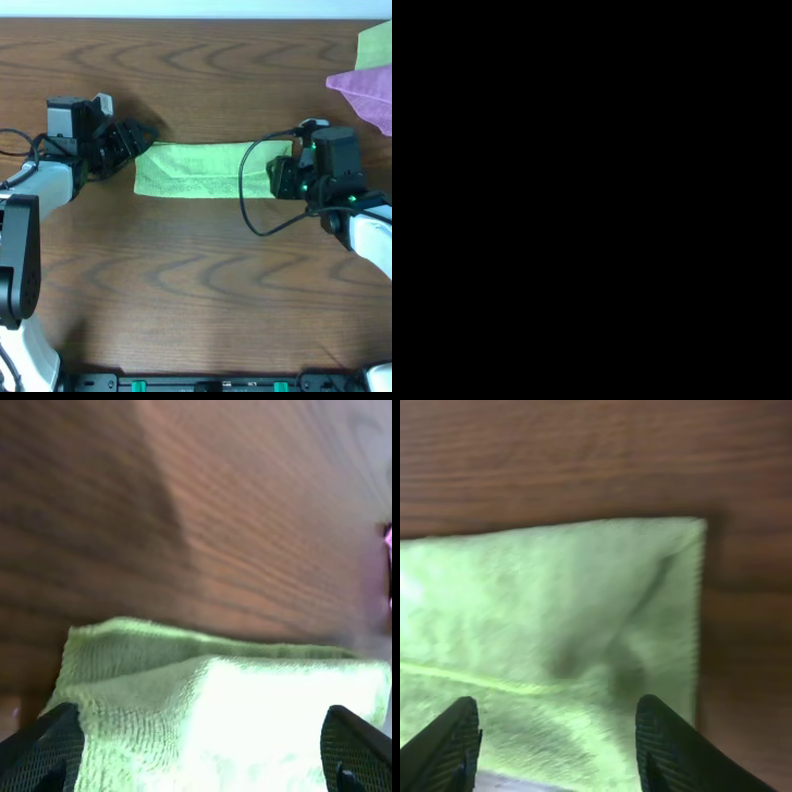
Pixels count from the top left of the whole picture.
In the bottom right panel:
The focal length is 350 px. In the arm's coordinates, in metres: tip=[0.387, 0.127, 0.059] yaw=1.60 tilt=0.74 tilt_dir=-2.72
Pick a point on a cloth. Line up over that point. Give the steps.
Cloth: at (479, 618)
Spot straight below the gripper: (595, 710)
Gap right in the picture ≈ -0.055 m
Gap up in the picture ≈ 0.041 m
Picture right, in the arm's axes = (cos(yaw), sin(yaw)) = (cos(1.60), sin(1.60)) = (-0.029, 1.000)
Picture up, in the arm's axes = (-sin(yaw), cos(yaw)) = (-1.000, -0.029)
Move = gap right × picture right + gap up × picture up = -0.055 × (-0.029, 1.000) + 0.041 × (-1.000, -0.029) = (-0.039, -0.056) m
Target = tip + move = (0.387, 0.127) + (-0.039, -0.056) = (0.348, 0.071) m
Distance to move = √((-0.039)² + (-0.056)²) = 0.068 m
Lined up before the move (within 0.02 m)? 0.068 ≥ 0.02, so no
